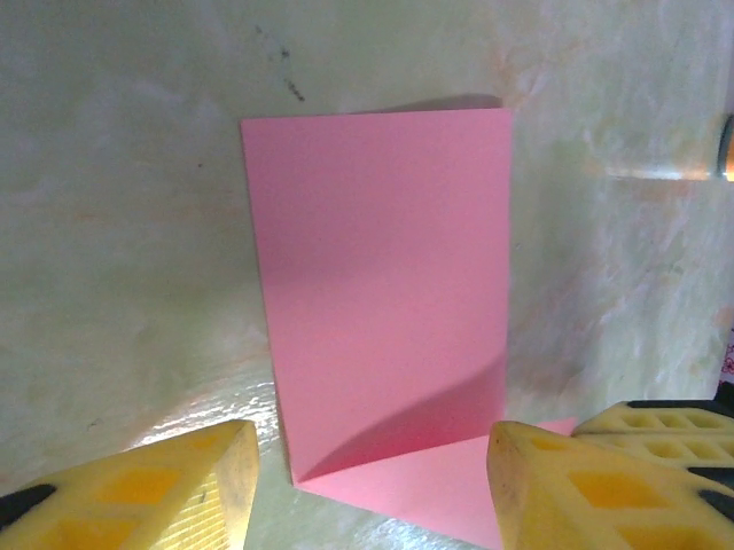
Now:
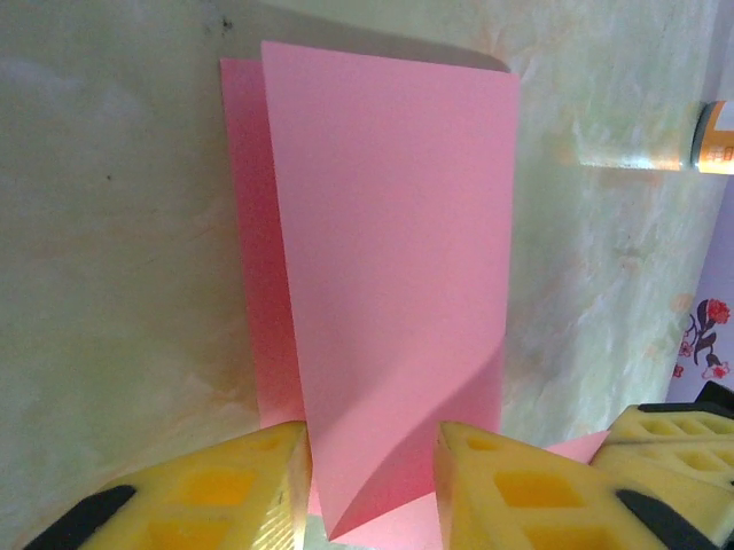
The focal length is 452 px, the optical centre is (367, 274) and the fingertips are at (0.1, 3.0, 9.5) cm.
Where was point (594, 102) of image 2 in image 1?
[605, 113]
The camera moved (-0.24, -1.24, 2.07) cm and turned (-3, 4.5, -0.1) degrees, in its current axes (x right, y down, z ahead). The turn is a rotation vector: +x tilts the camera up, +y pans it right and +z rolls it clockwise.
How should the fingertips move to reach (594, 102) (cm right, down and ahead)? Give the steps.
Same point in image 1: (605, 113)
Lens distortion: small
Without the rotation = (605, 113) rotated by (3, -4.5, 0.1) degrees = (566, 93)
Shift in x = 566 − 594 = -28 px
Pixels from centre = 566 − 367 = 199 px
Depth = (focal length × move right − pixels from centre × move ahead) ÷ shift = (452 × (-0.24) − 199 × 2.07) ÷ (-28) = (-108.48 − 411.93) ÷ (-28) = -520.41 ÷ (-28) = 18.6 cm
Right of the camera ≈ 9.5 cm
Down from the camera ≈ -7.2 cm
From the fingertips = (right, down, depth) − fingertips = (9.5, -7.2, 18.6) − (0.1, 3.0, 9.5) = (9.4, -10.2, 9.1) cm
Would the fingertips close on that exact spot? no
